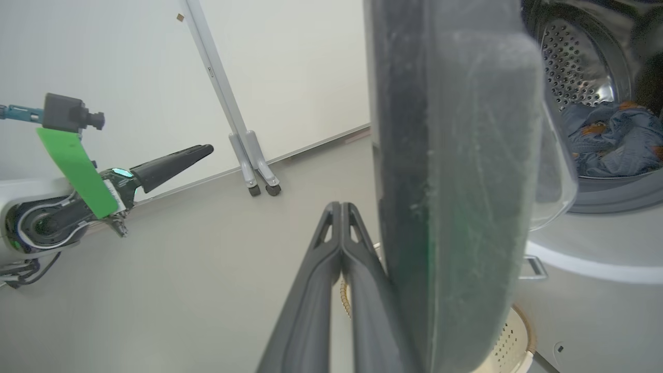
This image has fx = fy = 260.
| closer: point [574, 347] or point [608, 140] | Point [608, 140]. |
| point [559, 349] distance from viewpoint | 361mm. |
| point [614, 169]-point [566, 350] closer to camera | Point [614, 169]. |
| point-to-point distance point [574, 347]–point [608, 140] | 298mm. |
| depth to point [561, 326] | 342mm. |
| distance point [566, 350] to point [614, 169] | 284mm. |
